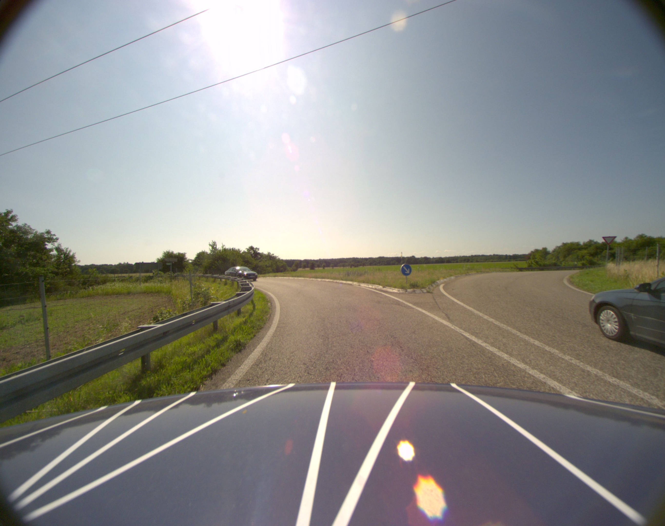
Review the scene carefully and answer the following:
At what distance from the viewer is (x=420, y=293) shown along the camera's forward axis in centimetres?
1030

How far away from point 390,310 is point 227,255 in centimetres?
5014

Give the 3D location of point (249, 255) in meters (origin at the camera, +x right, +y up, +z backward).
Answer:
(-20.83, 2.43, -57.86)

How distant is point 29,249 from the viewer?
18474mm

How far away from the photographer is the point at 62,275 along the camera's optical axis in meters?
23.4

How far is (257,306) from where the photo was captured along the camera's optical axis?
887cm

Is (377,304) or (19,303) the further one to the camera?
(19,303)

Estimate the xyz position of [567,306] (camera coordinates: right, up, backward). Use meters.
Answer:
(7.53, -1.31, -7.53)

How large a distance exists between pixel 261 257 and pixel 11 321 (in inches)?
2139

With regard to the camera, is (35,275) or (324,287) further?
(35,275)

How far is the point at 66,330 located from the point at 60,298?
1416cm

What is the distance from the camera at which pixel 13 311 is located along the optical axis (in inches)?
591

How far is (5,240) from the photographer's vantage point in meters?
18.0

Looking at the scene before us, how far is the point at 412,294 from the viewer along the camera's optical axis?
1027 centimetres

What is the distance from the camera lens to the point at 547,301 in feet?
28.0

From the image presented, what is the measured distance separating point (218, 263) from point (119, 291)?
29706 mm

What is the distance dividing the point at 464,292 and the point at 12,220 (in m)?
31.6

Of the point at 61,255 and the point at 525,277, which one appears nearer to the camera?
the point at 525,277

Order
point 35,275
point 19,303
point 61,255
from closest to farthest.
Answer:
point 19,303
point 35,275
point 61,255

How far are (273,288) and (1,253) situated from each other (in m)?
20.4

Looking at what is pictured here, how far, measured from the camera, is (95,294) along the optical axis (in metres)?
20.2

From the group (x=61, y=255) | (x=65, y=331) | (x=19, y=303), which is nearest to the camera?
(x=65, y=331)

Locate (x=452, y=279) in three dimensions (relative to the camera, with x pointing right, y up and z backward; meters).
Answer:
(8.73, -1.02, -17.18)
